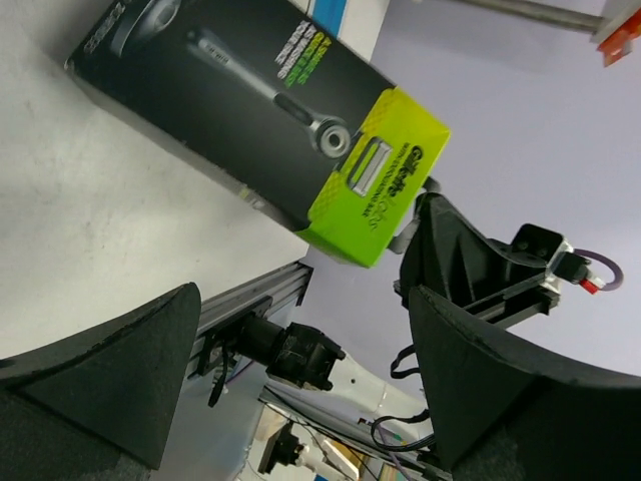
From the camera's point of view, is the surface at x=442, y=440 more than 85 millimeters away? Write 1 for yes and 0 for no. 1
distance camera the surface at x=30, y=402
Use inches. 2.4 inches
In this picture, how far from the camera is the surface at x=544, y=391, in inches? 2.4 inches
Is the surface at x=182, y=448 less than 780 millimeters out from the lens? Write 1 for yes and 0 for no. 1
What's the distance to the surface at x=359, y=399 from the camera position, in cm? 53.9 centimeters
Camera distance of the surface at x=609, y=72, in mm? 693 millimeters
